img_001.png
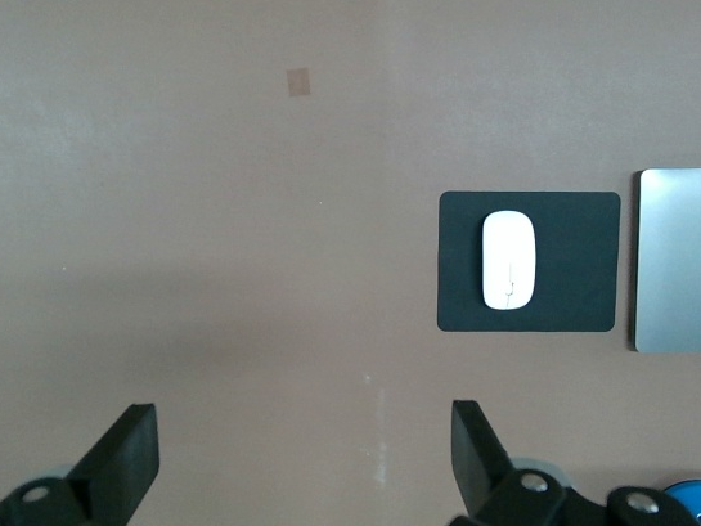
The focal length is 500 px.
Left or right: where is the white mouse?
right
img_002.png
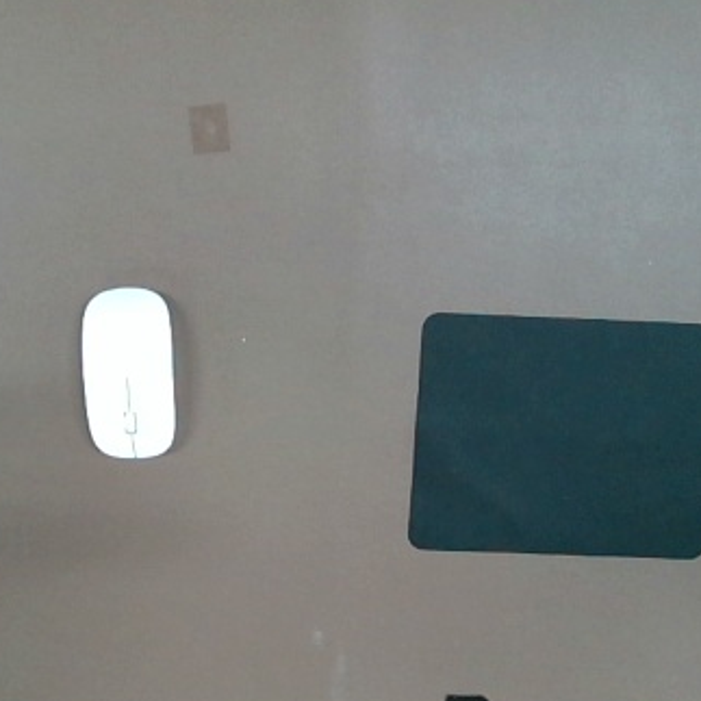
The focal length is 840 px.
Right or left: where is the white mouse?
left
